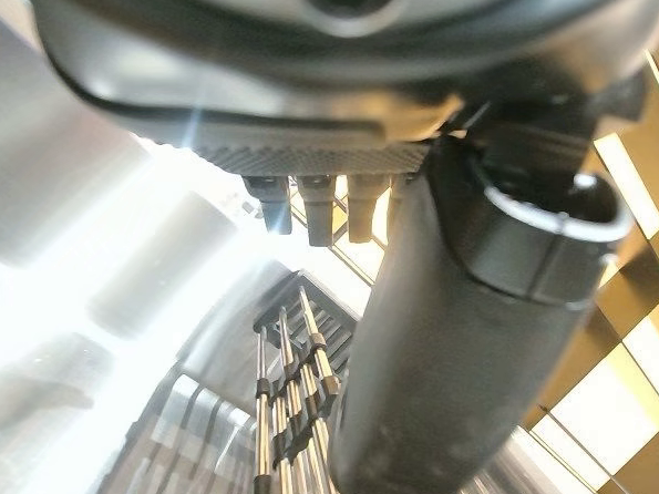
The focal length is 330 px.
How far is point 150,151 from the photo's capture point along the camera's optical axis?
358mm

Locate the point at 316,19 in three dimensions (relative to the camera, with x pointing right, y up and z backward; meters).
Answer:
(-0.002, 0.031, -0.048)

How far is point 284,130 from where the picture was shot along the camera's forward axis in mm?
65

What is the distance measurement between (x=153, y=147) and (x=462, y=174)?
377 millimetres

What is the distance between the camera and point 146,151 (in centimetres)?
35.7

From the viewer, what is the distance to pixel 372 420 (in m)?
0.060

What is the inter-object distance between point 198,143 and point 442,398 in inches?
2.65

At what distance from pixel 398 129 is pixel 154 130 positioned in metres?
0.046

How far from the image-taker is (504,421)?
50 millimetres

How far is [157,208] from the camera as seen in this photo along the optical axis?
1.236 ft

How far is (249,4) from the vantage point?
0.047m

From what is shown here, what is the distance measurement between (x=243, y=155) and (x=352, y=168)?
26mm

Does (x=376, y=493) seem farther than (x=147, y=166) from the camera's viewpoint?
No

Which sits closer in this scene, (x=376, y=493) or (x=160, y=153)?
(x=376, y=493)

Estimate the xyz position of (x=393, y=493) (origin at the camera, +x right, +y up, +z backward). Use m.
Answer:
(0.012, -0.045, -0.059)

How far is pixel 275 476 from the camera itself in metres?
0.182

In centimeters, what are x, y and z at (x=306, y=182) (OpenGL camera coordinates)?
(-0.8, 2.1, -11.5)

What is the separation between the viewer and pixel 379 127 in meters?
0.064

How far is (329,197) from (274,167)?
0.138ft

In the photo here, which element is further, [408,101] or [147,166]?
[147,166]

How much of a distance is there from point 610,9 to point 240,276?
0.396 metres
